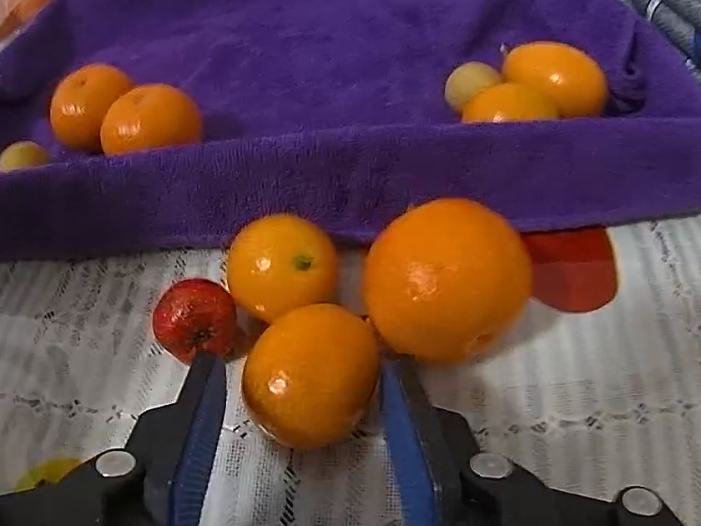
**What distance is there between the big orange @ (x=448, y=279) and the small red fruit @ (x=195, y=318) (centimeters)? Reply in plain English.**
Straight-line distance, the big orange @ (x=448, y=279) to the small red fruit @ (x=195, y=318): 7 centimeters.

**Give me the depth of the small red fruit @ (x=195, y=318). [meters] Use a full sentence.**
In this image, the depth of the small red fruit @ (x=195, y=318) is roughly 0.14 meters.

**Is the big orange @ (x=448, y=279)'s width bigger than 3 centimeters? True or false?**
True.

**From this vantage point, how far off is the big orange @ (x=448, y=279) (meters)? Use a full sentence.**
The big orange @ (x=448, y=279) lies at roughly 0.11 meters from the camera.

